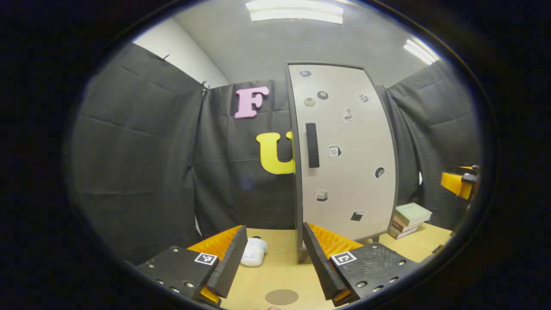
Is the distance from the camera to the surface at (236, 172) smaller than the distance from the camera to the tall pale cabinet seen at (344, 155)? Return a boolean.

false

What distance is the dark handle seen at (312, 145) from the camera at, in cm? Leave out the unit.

44.2

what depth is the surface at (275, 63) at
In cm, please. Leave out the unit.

205.2

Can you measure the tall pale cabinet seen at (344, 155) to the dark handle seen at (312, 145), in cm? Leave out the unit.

12.7

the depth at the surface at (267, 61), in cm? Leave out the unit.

202.0

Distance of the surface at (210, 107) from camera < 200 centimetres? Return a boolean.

true

